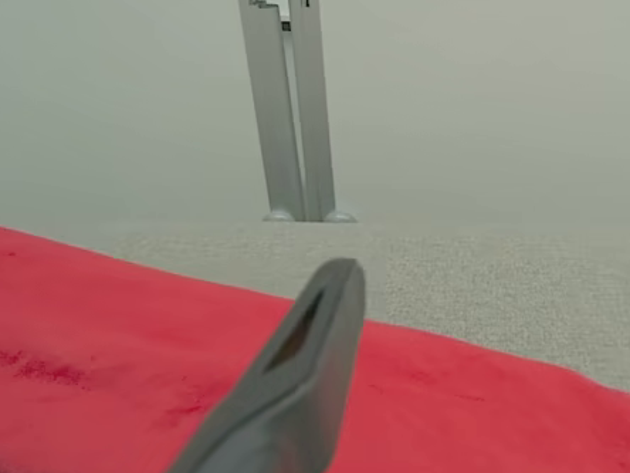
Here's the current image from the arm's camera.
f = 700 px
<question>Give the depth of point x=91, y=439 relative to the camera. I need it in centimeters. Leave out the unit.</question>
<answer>27.3</answer>
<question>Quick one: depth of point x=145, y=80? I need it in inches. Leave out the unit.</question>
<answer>31.7</answer>
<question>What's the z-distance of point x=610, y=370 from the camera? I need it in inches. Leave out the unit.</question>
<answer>12.4</answer>
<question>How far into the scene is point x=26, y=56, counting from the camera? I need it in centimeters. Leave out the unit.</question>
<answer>82.4</answer>
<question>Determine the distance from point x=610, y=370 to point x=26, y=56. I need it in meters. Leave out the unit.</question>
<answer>0.720</answer>
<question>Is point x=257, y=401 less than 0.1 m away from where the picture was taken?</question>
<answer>yes</answer>
